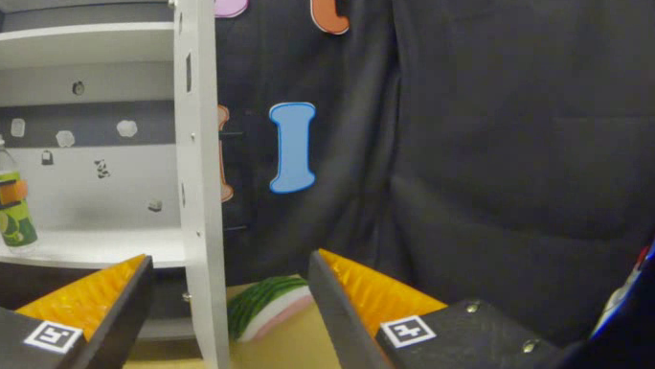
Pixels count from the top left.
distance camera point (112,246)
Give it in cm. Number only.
51.3
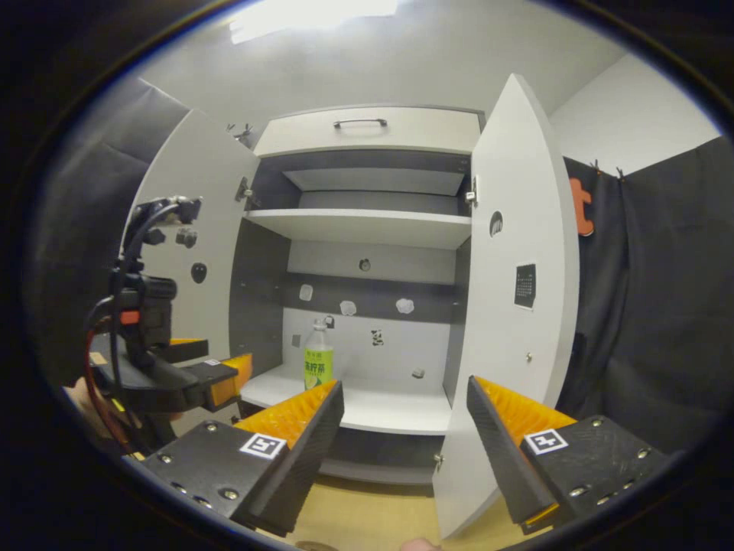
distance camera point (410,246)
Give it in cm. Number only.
66.8
